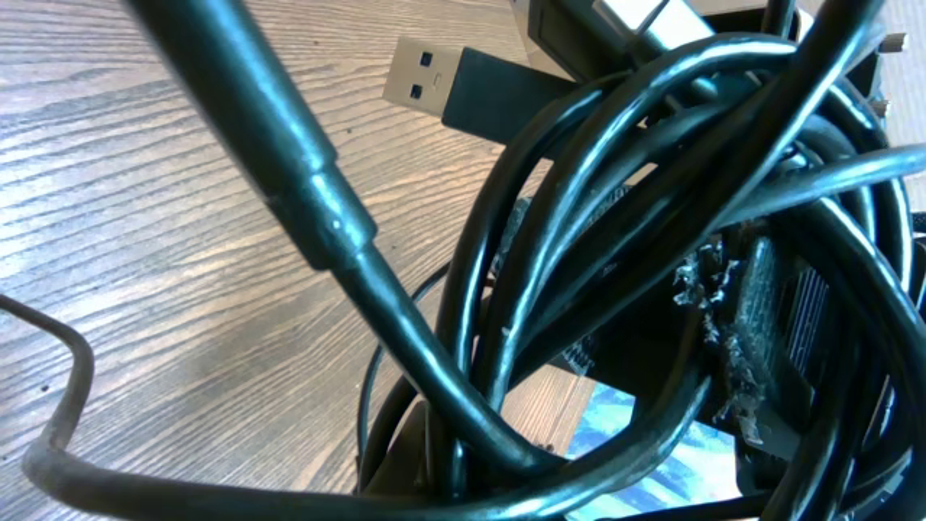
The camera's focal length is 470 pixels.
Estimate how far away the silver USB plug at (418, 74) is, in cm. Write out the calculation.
True size ≈ 1.2 cm
Edge pixels: (391, 66), (452, 84)
Size in the image = √((452 − 391)² + (84 − 66)²) = 64 px
Distance = focal length × true size / size in the image = 470 × 1.2 / 64 = 8.8 cm
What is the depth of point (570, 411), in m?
0.69
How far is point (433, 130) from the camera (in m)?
0.54
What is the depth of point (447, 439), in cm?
6.6
